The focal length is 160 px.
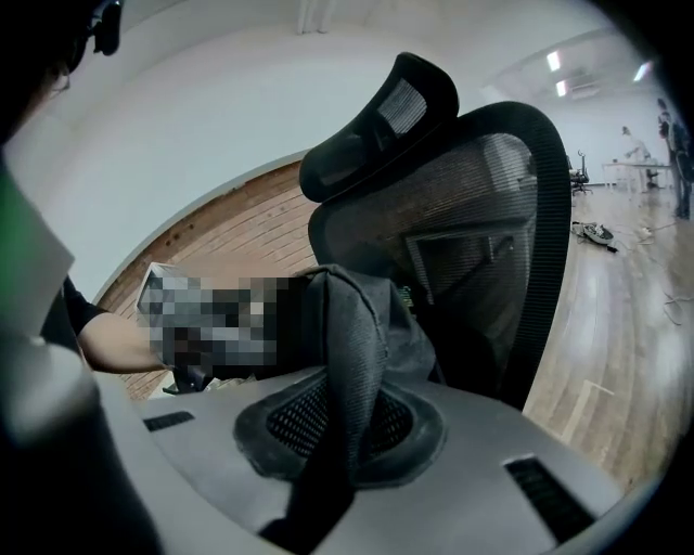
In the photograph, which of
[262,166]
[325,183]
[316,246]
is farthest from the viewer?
[262,166]

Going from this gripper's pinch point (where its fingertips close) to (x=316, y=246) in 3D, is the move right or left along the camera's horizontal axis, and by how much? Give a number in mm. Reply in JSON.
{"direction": "left", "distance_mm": 79}

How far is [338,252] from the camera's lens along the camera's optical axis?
1.252 feet

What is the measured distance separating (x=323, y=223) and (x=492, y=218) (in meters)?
0.343

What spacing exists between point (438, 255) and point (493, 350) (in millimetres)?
168

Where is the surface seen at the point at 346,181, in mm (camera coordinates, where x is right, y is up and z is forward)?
(-3, 200, 306)

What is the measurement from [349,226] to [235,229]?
0.785 m

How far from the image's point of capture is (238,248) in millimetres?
806

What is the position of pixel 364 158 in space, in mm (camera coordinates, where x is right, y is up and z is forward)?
(31, 221, 261)

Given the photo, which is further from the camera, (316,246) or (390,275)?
(316,246)

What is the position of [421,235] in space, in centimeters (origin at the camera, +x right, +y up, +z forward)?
(11.5, 6.8, 24.1)

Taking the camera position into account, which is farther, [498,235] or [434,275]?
[434,275]

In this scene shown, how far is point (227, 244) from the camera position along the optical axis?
30.79 inches

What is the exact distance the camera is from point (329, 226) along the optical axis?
0.383m

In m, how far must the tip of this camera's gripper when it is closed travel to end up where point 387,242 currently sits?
0.232

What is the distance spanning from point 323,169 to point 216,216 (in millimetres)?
806

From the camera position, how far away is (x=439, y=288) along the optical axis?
0.775 feet

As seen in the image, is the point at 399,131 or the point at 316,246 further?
the point at 316,246

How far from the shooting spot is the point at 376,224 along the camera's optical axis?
0.295m

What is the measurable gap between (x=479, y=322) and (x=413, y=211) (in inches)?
7.71

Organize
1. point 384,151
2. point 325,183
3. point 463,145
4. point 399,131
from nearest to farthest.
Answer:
point 463,145, point 399,131, point 384,151, point 325,183

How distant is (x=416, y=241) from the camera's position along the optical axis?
0.248 metres

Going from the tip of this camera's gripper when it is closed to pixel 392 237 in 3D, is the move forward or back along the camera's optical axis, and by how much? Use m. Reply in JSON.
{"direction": "forward", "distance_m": 0.173}

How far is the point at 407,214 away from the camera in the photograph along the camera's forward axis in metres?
0.248

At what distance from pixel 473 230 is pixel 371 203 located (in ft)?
0.597

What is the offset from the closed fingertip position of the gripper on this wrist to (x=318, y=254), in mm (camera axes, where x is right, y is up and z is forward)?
(-73, 120, 329)

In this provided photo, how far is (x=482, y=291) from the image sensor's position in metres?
0.188
